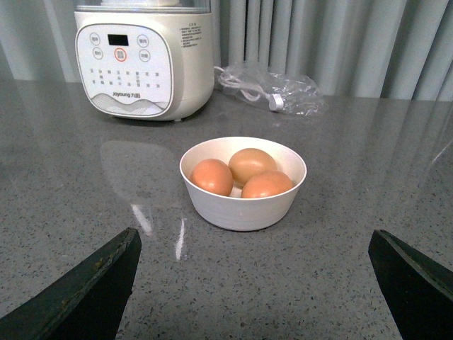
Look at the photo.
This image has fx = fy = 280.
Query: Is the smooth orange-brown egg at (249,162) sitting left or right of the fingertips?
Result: right
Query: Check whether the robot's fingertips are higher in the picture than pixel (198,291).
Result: yes
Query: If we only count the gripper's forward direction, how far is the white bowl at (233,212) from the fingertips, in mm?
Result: 105
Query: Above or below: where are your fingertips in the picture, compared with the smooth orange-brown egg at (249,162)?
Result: below
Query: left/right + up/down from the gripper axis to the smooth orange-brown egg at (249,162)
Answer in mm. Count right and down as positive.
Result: [14, 61]
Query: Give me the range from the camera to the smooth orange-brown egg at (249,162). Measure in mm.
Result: 281
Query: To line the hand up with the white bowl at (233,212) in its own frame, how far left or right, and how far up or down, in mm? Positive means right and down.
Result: [-3, 71]
